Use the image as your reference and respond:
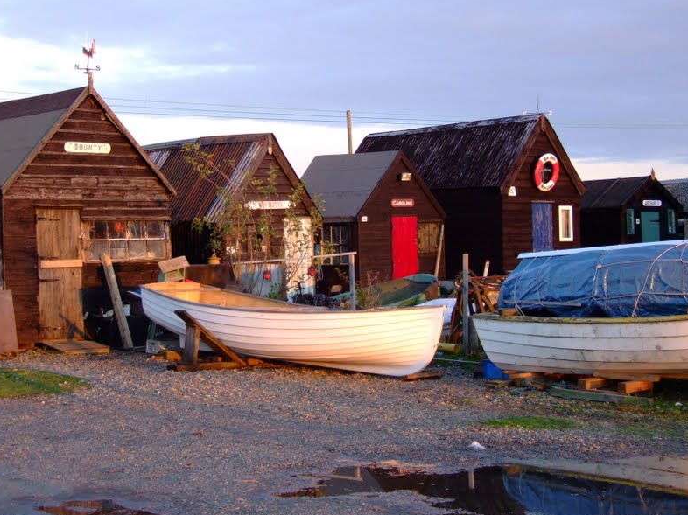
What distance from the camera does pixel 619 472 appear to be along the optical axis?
9467 mm

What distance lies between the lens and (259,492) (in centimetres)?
848

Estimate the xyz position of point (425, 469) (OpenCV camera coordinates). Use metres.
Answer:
(0.80, 2.08, 9.52)

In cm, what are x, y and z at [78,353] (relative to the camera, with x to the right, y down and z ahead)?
(-516, 187, 1863)

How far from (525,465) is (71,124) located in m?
13.6

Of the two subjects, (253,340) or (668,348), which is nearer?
(668,348)

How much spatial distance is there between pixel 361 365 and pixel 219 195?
9.04 m

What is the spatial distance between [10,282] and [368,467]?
1153 cm

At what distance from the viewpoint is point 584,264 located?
15.4 m

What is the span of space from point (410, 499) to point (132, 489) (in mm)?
2475

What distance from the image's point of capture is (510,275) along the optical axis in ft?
54.9

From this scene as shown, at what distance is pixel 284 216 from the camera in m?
25.7

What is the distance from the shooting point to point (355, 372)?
1677 cm

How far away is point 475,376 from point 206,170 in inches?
435

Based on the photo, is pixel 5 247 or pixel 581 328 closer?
pixel 581 328

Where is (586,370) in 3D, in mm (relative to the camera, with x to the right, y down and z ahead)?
(3603, 1683, 14543)

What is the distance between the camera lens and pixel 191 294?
63.6 ft

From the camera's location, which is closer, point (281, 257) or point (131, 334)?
point (131, 334)

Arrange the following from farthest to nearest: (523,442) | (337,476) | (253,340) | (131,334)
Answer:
(131,334), (253,340), (523,442), (337,476)

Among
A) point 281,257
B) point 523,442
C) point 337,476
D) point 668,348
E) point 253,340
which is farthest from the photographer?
point 281,257

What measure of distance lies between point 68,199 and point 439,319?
334 inches

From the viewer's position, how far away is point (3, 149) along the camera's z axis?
2025cm

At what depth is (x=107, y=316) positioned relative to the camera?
65.9 feet
